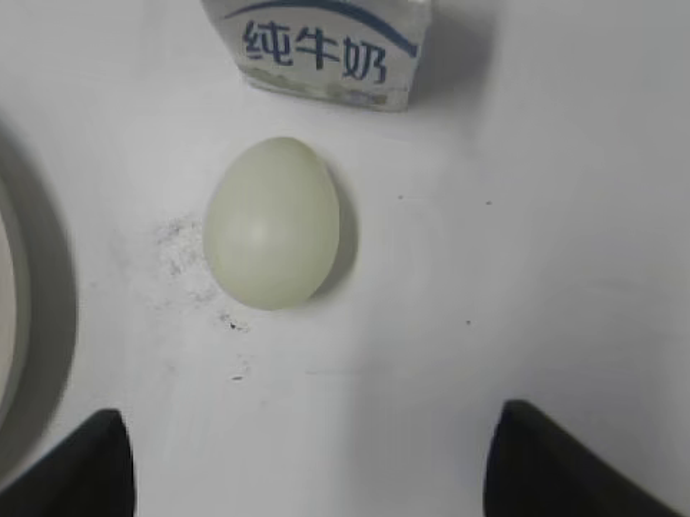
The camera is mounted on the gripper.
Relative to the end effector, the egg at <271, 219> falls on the left.
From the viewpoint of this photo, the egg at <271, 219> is 0.22 metres away.
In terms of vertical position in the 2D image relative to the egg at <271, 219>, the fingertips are further down.
